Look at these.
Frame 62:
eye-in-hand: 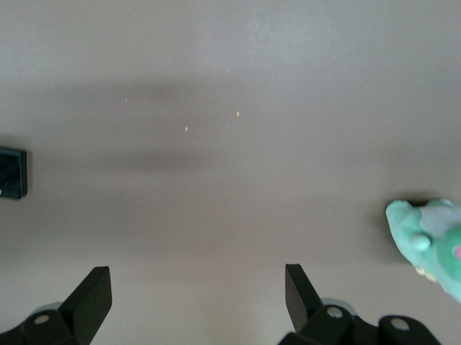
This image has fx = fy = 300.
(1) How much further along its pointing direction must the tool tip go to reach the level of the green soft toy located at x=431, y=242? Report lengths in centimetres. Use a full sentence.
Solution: Ignoring sideways offset, the green soft toy located at x=431, y=242 is ahead of the fingertips along the gripper's axis by 22.6cm.
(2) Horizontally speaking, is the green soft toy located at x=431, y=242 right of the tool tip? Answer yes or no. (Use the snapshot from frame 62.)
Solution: yes
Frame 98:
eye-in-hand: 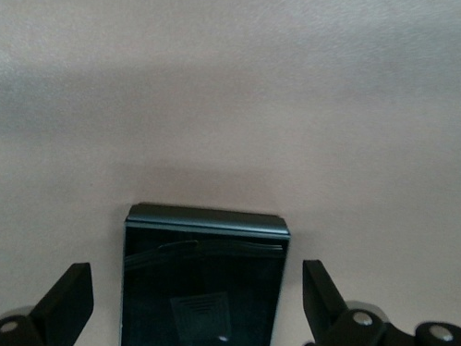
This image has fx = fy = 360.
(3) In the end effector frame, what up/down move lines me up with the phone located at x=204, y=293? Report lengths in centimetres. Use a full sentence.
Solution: Viewed through the wrist-mounted camera, the phone located at x=204, y=293 is displaced vertically from the gripper's boresight by 1.0cm down.
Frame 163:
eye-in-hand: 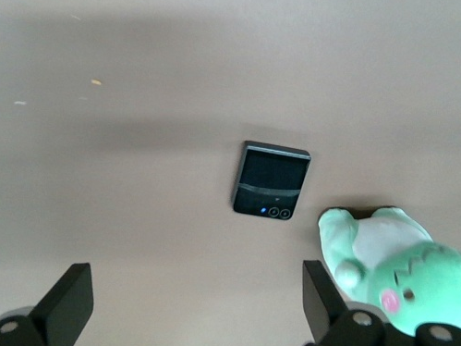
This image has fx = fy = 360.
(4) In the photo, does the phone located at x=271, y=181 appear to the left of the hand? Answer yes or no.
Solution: no
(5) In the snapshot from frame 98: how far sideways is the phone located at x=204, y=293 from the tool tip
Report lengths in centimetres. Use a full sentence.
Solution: Centering the tool tip on the phone located at x=204, y=293 calls for a sideways translation of 0.3cm right.
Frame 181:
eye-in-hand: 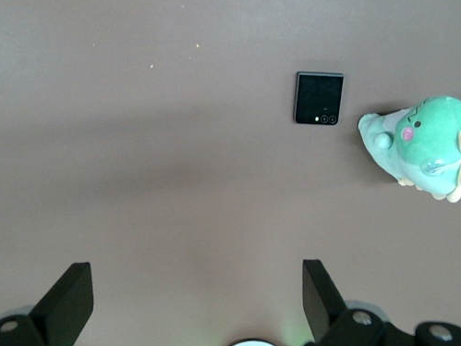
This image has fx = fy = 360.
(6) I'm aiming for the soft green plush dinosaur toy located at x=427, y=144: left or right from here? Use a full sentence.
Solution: With respect to the fingers, the soft green plush dinosaur toy located at x=427, y=144 is located on the right.
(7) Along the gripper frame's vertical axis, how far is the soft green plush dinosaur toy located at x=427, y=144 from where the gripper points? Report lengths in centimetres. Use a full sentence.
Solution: In end-effector coordinates, the vertical delta from the gripper's pointing axis to the soft green plush dinosaur toy located at x=427, y=144 is 2.0cm up.
